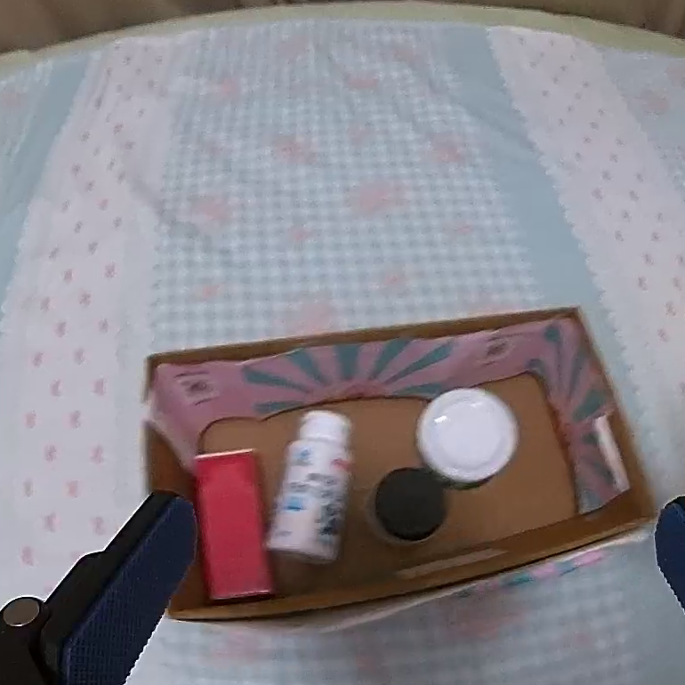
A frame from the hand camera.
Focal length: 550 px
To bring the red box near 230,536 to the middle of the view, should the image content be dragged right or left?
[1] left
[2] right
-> 2
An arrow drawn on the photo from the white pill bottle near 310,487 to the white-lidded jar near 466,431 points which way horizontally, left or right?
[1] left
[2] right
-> 2
